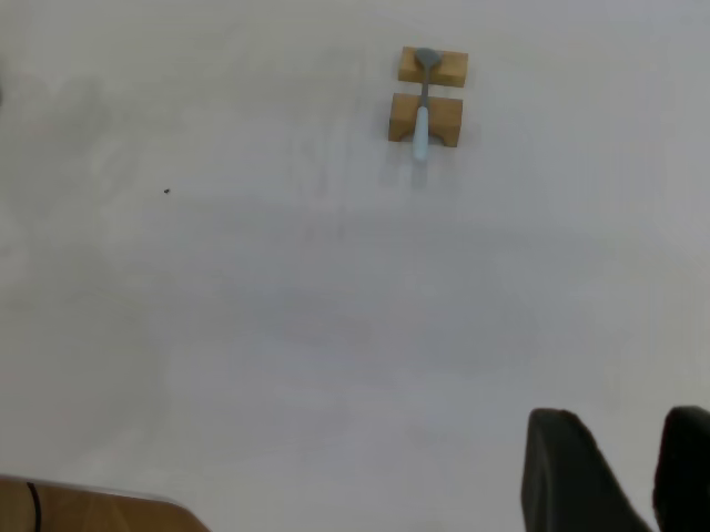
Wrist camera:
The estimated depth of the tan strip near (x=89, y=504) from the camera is 43.6 centimeters.
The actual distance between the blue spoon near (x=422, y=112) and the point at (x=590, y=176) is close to 15.1 centimeters.
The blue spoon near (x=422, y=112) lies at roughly 56.0 centimeters from the camera.
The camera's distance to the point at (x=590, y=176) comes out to 56.9 centimeters.
